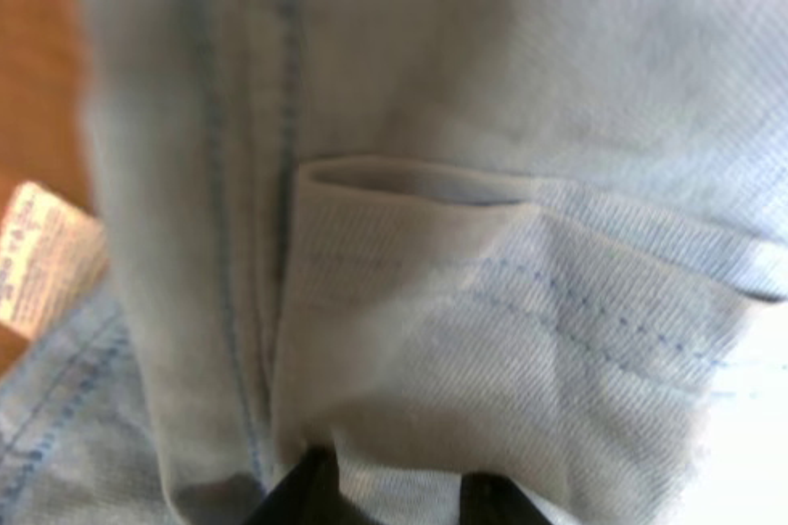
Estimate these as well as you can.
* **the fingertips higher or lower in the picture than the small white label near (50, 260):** lower
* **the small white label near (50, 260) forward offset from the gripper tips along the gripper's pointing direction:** 1.0 cm
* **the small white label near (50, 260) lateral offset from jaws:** 5.8 cm left
